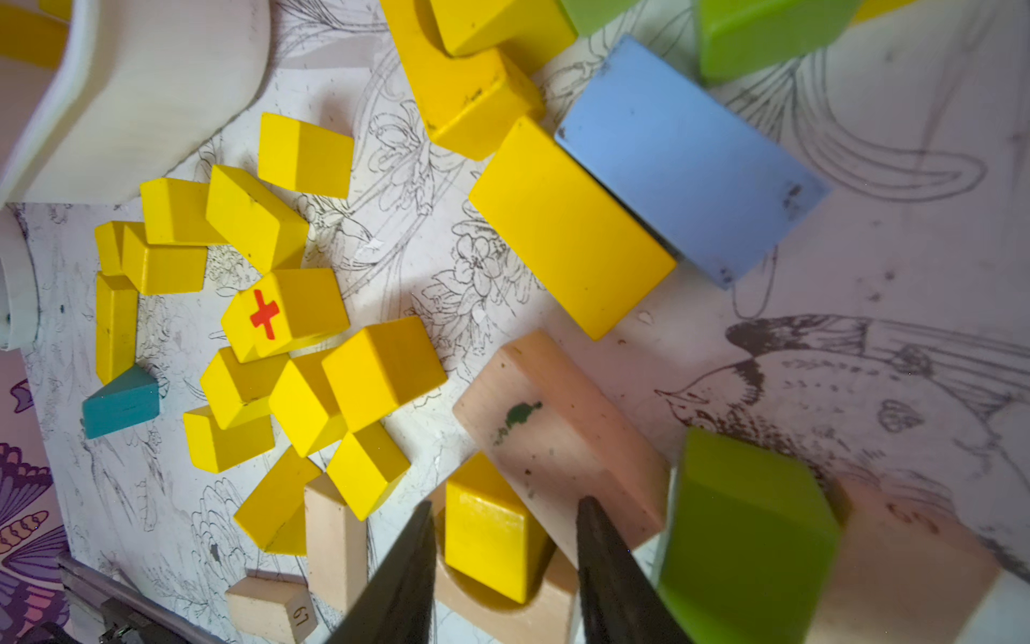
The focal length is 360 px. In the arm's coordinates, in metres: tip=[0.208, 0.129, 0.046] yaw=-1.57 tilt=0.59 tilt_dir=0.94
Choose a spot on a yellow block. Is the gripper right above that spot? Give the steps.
Yellow block: at (490, 535)
Going straight down, the gripper lands at: (527, 497)
Gap right in the image: about -0.013 m
Gap up in the image: about -0.016 m
Image right, in the arm's axes = (cos(yaw), sin(yaw)) = (cos(-1.57), sin(-1.57)) = (0.001, -1.000)
Image up, in the arm's axes = (-sin(yaw), cos(yaw)) = (1.000, 0.001)
Move = gap right * image right + gap up * image up = -0.013 * (0.001, -1.000) + (-0.016) * (1.000, 0.001) = (-0.016, 0.013) m
New position = tip + move = (0.208, 0.129) + (-0.016, 0.013) = (0.192, 0.142) m
Distance to move = sqrt((-0.016)^2 + 0.013^2) = 0.021 m
Lined up (within 0.02 m)? 0.021 >= 0.02, so no
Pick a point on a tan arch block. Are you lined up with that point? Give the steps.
Tan arch block: at (502, 613)
Going straight down, the gripper lands at: (527, 497)
Gap right in the image: about -0.008 m
Gap up in the image: about -0.039 m
Image right, in the arm's axes = (cos(yaw), sin(yaw)) = (cos(-1.57), sin(-1.57)) = (0.001, -1.000)
Image up, in the arm's axes = (-sin(yaw), cos(yaw)) = (1.000, 0.001)
Move = gap right * image right + gap up * image up = -0.008 * (0.001, -1.000) + (-0.039) * (1.000, 0.001) = (-0.039, 0.008) m
New position = tip + move = (0.208, 0.129) + (-0.039, 0.008) = (0.169, 0.137) m
Distance to move = sqrt((-0.039)^2 + 0.008^2) = 0.040 m
Lined up (within 0.02 m)? 0.040 >= 0.02, so no
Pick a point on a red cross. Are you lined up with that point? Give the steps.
Red cross: at (264, 315)
Going straight down, the gripper lands at: (527, 497)
Gap right in the image: about -0.123 m
Gap up in the image: about 0.042 m
Image right, in the arm's axes = (cos(yaw), sin(yaw)) = (cos(-1.57), sin(-1.57)) = (0.001, -1.000)
Image up, in the arm's axes = (-sin(yaw), cos(yaw)) = (1.000, 0.001)
Move = gap right * image right + gap up * image up = -0.123 * (0.001, -1.000) + 0.042 * (1.000, 0.001) = (0.042, 0.123) m
New position = tip + move = (0.208, 0.129) + (0.042, 0.123) = (0.250, 0.252) m
Distance to move = sqrt(0.042^2 + 0.123^2) = 0.130 m
Lined up (within 0.02 m)? 0.130 >= 0.02, so no
